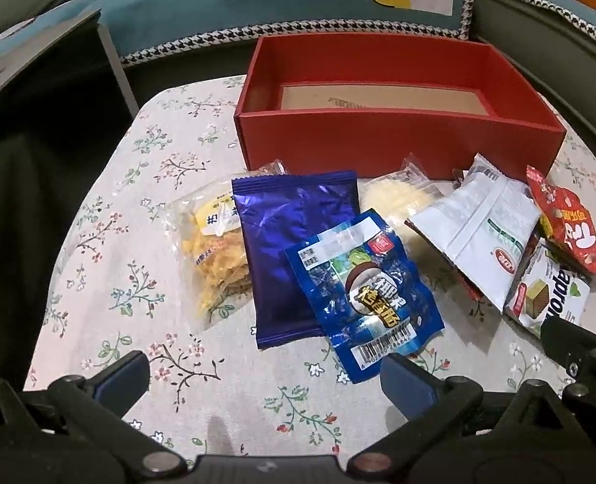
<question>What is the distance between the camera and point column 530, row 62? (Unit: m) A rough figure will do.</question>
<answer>Looks like 0.48 m.</answer>
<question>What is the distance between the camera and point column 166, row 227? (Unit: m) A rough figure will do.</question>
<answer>Looks like 0.29 m.</answer>
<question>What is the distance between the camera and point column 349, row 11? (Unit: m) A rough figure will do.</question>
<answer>Looks like 0.55 m.</answer>
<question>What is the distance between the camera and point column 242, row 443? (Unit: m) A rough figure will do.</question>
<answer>Looks like 0.18 m.</answer>
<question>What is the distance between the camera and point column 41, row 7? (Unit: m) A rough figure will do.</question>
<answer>Looks like 0.80 m.</answer>
